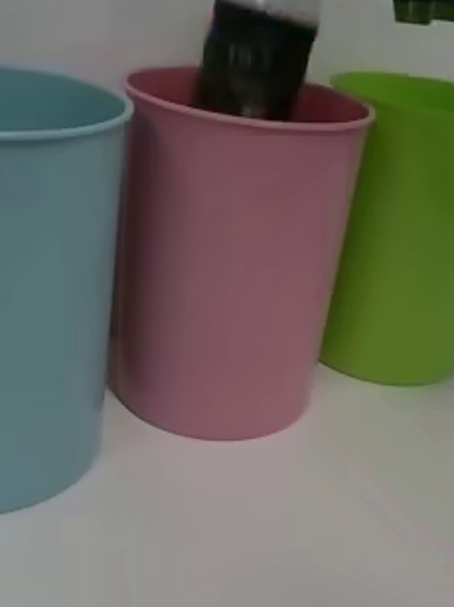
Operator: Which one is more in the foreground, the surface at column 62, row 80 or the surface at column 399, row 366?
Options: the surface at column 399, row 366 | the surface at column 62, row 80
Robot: the surface at column 62, row 80
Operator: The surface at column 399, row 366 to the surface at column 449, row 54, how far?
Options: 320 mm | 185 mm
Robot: 320 mm
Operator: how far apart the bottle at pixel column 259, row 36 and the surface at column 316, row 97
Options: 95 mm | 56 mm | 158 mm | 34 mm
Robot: 95 mm
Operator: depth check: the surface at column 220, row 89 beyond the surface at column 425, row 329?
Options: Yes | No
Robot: No
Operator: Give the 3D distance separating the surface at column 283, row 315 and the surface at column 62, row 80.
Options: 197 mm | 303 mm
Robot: 197 mm
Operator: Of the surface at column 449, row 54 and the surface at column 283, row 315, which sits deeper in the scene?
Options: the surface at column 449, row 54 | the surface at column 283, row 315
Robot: the surface at column 449, row 54
